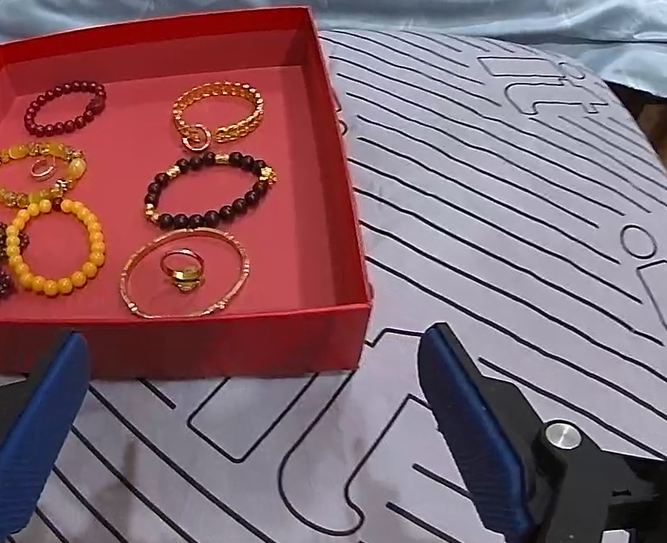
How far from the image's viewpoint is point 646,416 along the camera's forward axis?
19.4 cm

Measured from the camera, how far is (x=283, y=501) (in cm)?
17.6

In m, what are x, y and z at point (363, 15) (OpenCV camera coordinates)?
(0.036, -0.244, 0.441)

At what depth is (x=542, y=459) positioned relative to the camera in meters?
0.075

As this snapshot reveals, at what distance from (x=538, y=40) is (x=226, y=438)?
1.590 ft

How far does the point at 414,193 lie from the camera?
270 mm

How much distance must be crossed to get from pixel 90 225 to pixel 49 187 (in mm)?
55

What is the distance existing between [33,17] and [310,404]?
47.7 centimetres

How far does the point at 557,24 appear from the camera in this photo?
1.474 feet

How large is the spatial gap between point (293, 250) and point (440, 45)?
23.9 cm

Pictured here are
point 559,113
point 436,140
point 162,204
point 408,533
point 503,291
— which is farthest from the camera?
point 559,113

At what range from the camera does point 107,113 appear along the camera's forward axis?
1.001 ft

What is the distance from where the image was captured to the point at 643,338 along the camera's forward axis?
0.217 m

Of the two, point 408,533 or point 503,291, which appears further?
point 503,291

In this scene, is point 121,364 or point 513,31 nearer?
point 121,364

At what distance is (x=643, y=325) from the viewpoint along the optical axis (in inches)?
8.72

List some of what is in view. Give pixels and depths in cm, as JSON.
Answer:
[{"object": "shallow red box", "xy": [170, 350], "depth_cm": 17.7}]

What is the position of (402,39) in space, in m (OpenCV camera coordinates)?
(0.061, -0.183, 0.372)
